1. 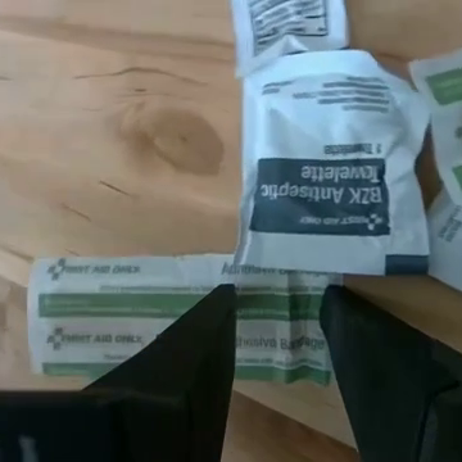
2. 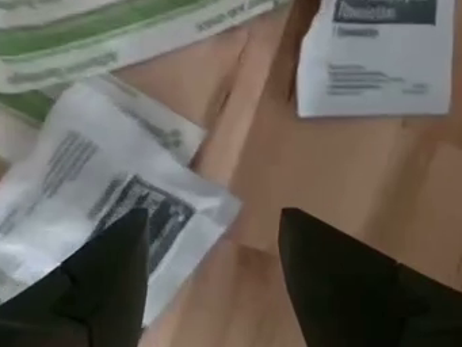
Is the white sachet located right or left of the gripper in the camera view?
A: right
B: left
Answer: A
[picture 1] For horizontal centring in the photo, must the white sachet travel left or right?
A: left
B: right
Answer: A
